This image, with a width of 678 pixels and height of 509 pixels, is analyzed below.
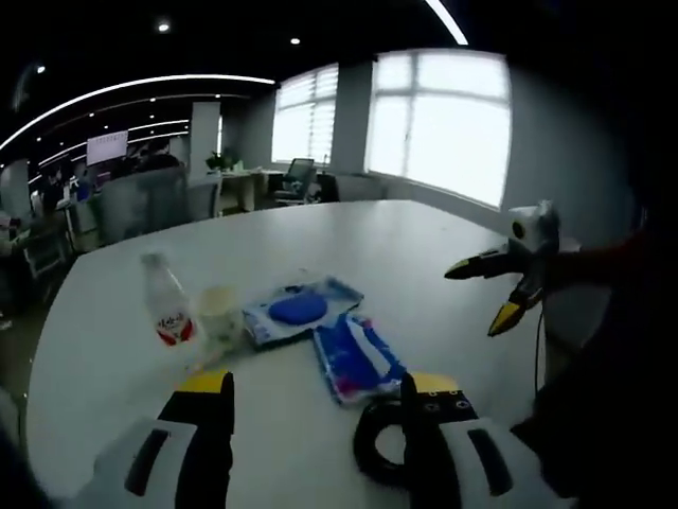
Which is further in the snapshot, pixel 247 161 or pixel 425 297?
pixel 247 161

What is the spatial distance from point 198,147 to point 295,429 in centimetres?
586.1

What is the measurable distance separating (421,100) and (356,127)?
1025 mm

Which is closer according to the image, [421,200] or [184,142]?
[421,200]

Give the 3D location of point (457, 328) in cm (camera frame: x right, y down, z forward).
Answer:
(24.5, 11.4, 37.1)

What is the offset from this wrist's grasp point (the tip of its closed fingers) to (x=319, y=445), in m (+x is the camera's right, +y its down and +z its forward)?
(-0.009, 0.145, 0.068)

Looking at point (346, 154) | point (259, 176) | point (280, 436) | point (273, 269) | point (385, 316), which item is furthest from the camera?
point (259, 176)

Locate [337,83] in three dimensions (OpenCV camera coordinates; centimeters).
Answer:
(12.0, -281.1, 255.0)

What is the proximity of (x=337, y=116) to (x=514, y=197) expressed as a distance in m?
2.625

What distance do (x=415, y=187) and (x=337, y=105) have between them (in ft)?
5.873

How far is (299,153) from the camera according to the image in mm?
3684

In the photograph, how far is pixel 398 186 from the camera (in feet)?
8.063

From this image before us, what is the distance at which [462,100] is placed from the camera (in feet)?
4.912

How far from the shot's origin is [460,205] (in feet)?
6.429

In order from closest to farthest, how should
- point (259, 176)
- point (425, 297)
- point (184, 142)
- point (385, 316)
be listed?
point (385, 316)
point (425, 297)
point (259, 176)
point (184, 142)

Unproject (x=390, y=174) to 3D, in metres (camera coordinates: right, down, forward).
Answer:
(0.756, -1.170, 2.552)

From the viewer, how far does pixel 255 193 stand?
352.1cm

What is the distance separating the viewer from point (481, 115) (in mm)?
1422

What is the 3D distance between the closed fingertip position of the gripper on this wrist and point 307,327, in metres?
0.233

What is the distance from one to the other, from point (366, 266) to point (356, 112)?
9.557ft

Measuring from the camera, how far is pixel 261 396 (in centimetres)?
24.4

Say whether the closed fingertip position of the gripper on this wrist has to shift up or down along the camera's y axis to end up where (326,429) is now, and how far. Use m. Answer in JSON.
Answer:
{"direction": "down", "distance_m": 0.135}

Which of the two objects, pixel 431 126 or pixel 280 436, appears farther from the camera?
pixel 431 126

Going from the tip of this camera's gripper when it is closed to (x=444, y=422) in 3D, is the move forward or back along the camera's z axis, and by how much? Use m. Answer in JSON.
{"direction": "back", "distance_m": 0.066}

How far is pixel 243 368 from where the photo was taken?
0.912 ft

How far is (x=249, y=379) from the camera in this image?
0.264 metres

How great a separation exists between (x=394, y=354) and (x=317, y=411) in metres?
0.141
